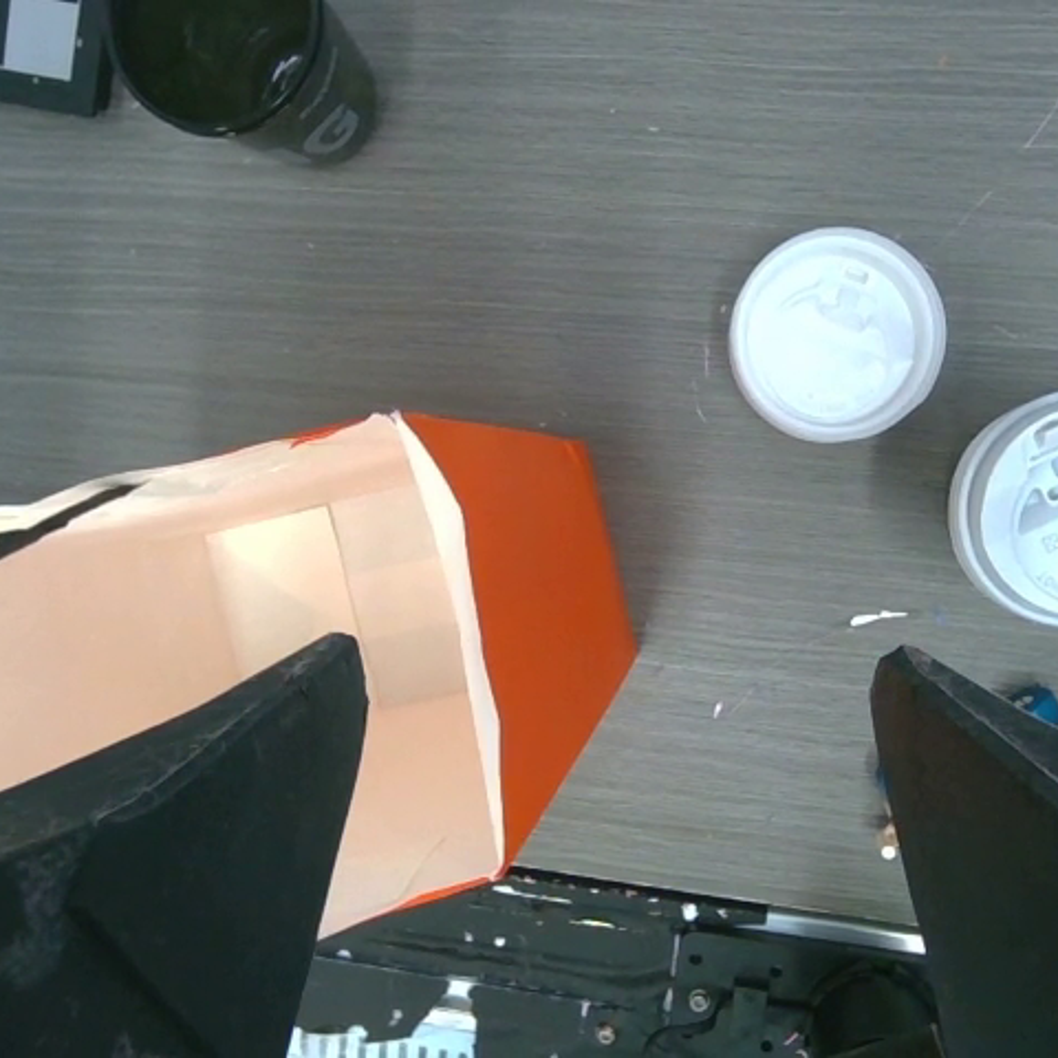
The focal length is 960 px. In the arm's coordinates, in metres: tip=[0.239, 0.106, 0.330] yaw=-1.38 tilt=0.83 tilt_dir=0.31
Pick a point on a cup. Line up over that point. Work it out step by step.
Cup: at (239, 67)
Where the gripper would land: (705, 545)
Offset right in the image ≈ -0.203 m
Offset up in the image ≈ 0.212 m
Image right, in the arm's axes = (cos(yaw), sin(yaw)) = (cos(-1.38), sin(-1.38)) = (0.190, -0.982)
Image up, in the arm's axes = (-sin(yaw), cos(yaw)) = (0.982, 0.190)
Move = offset right · image right + offset up · image up = -0.203 · (0.190, -0.982) + 0.212 · (0.982, 0.190) = (0.170, 0.240) m
Goal = tip + move = (0.239, 0.106) + (0.170, 0.240) = (0.409, 0.346) m
Length of the move = √(0.170² + 0.240²) = 0.294 m
Lined up before the move (within 0.02 m)? 0.294 ≥ 0.02, so no
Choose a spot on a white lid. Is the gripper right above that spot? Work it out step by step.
White lid: at (836, 325)
Where the gripper would land: (705, 545)
Offset right in the image ≈ 0.058 m
Offset up in the image ≈ 0.099 m
Image right, in the arm's axes = (cos(yaw), sin(yaw)) = (cos(-1.38), sin(-1.38)) = (0.190, -0.982)
Image up, in the arm's axes = (-sin(yaw), cos(yaw)) = (0.982, 0.190)
Move = offset right · image right + offset up · image up = 0.058 · (0.190, -0.982) + 0.099 · (0.982, 0.190) = (0.108, -0.038) m
Goal = tip + move = (0.239, 0.106) + (0.108, -0.038) = (0.347, 0.068) m
Length of the move = √(0.108² + (-0.038)²) = 0.114 m
Lined up (within 0.02 m)? 0.114 ≥ 0.02, so no
